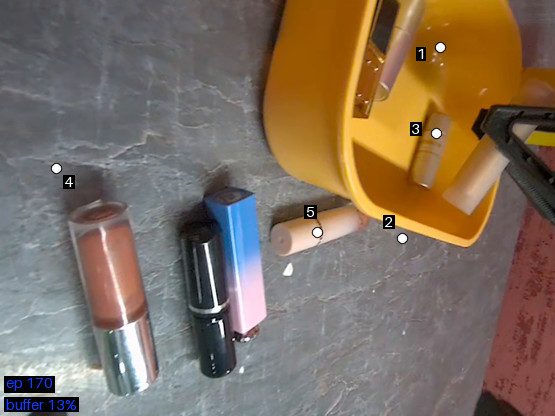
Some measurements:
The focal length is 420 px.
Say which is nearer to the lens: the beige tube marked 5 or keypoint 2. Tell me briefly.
The nearer one is the beige tube marked 5.
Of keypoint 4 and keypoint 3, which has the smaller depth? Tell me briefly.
Going with keypoint 4.
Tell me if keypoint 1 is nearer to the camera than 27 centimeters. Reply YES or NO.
NO
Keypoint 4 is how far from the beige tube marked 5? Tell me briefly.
Around 15.2 centimeters, point to point.
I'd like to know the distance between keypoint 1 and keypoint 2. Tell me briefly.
About 16.1 centimeters apart.
